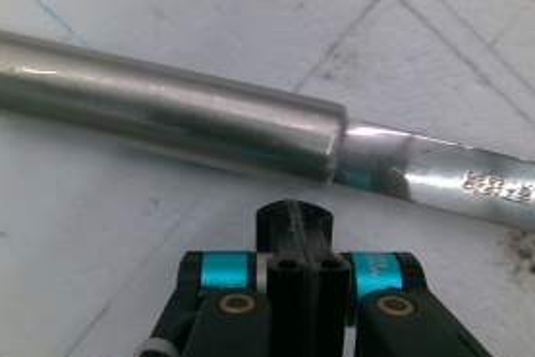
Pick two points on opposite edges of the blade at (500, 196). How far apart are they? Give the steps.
Physical size ≈ 1.7 cm
Edge pixels: (495, 221), (509, 157)
Size in pixels = √((509 − 495)² + (221 − 157)²) = 66 px
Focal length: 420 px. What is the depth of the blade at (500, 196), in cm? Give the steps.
Depth = focal length × physical size / size in pixels = 420 × 1.7 / 66 = 10.8 cm
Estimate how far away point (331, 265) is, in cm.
7.6
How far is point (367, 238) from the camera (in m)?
0.119
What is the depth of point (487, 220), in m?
0.110
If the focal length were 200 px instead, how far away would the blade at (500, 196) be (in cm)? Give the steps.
Depth = focal length × physical size / size in pixels = 200 × 1.7 / 66 = 5.2 cm
